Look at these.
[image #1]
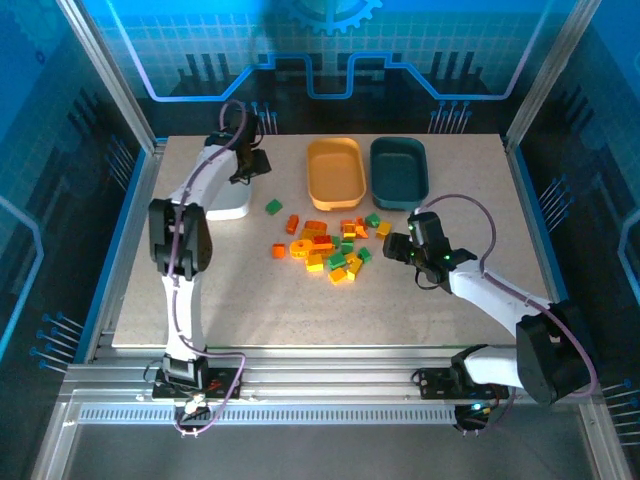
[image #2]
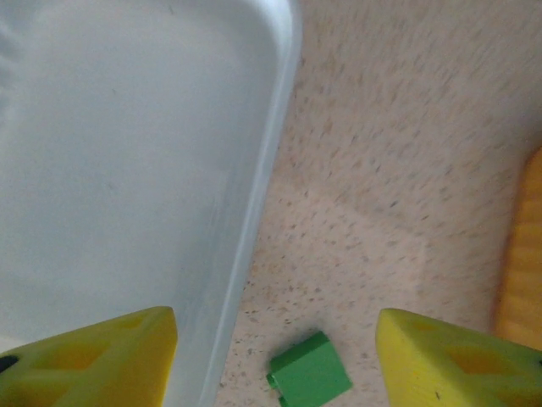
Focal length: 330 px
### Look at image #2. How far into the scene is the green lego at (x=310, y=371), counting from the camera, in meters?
0.188 metres

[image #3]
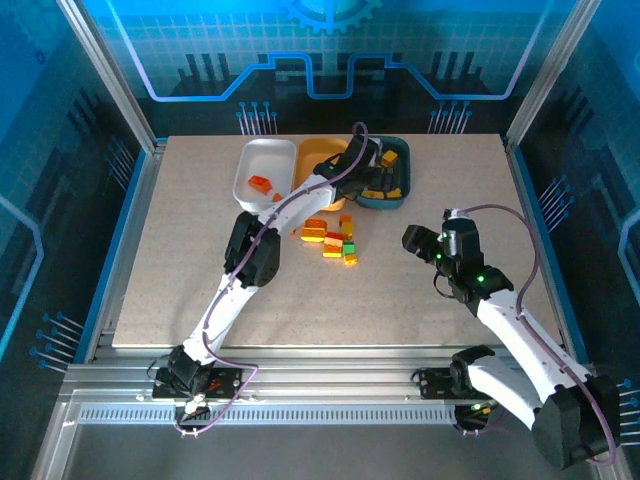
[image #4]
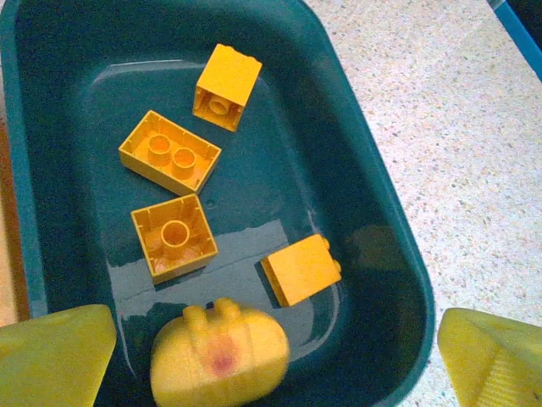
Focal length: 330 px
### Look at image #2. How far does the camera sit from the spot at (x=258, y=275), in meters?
0.199 metres

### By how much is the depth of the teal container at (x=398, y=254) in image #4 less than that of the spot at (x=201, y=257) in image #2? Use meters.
0.026 metres

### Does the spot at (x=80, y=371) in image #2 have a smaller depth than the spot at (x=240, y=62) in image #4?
yes

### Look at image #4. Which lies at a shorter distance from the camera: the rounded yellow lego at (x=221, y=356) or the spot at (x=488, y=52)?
the rounded yellow lego at (x=221, y=356)

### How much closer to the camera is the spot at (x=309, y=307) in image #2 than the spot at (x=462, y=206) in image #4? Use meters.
0.073 metres

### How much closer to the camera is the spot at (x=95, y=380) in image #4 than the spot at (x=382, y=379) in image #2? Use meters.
0.122 metres

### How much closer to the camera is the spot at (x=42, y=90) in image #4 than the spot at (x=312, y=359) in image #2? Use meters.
0.030 metres

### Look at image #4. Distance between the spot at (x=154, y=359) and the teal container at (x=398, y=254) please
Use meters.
0.127 metres

